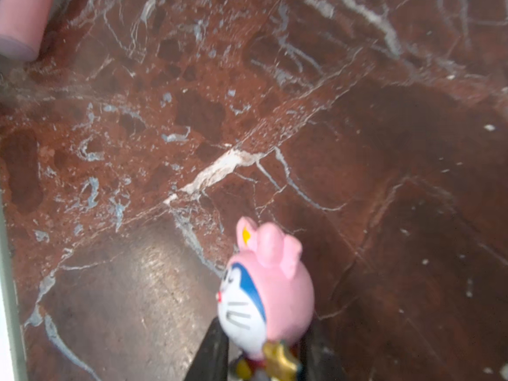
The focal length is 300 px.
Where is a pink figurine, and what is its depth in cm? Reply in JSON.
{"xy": [267, 296], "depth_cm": 7.6}
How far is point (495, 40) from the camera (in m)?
0.161
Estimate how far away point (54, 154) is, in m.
0.169
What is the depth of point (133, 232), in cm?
14.8
